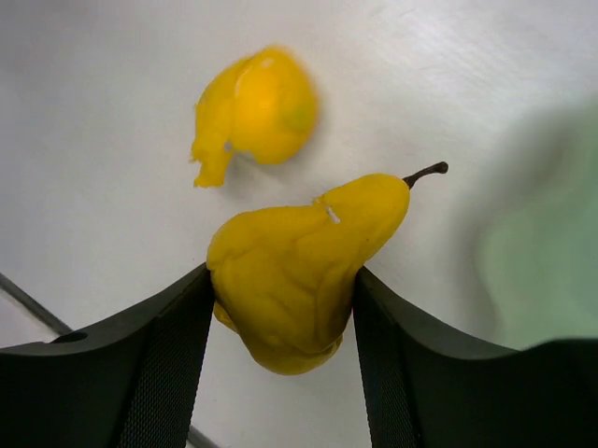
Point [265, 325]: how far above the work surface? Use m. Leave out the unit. 0.141
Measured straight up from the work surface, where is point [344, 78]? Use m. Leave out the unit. 0.000
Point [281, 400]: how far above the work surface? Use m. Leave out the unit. 0.000
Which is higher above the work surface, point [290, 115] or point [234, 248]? point [234, 248]
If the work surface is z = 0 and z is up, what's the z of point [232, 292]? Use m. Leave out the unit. 0.141
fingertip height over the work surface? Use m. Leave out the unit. 0.113
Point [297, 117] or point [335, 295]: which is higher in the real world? point [335, 295]
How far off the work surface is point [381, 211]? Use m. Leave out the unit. 0.112
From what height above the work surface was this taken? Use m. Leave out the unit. 0.249
